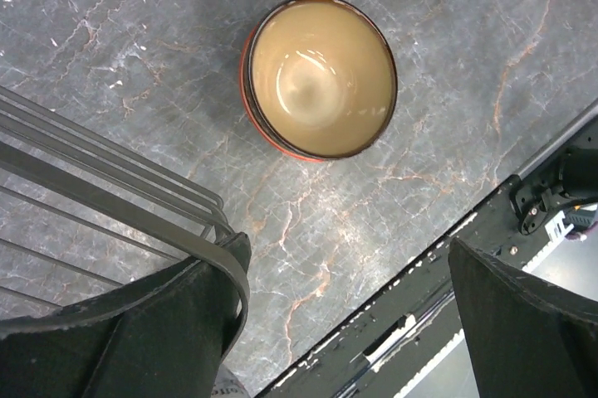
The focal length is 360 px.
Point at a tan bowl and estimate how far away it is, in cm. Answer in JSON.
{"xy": [318, 80], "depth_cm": 29.5}
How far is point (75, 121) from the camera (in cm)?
25.6
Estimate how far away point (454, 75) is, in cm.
38.5
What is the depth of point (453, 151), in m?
0.398
